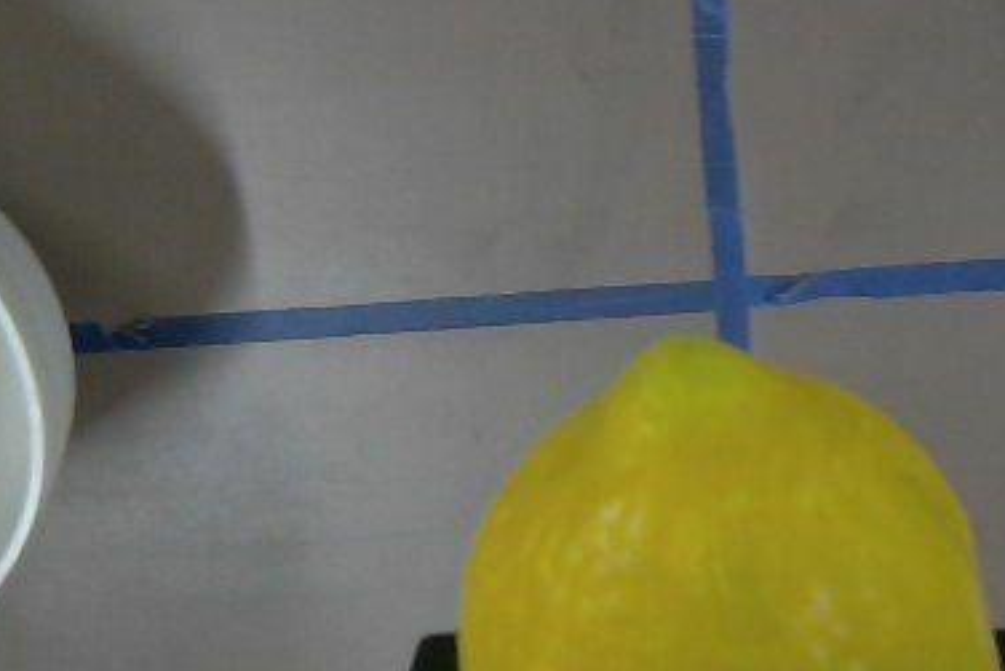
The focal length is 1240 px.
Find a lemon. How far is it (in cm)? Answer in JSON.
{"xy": [728, 666], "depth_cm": 11.8}
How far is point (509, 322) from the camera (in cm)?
37.5
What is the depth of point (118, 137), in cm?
36.0
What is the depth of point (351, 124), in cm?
35.9
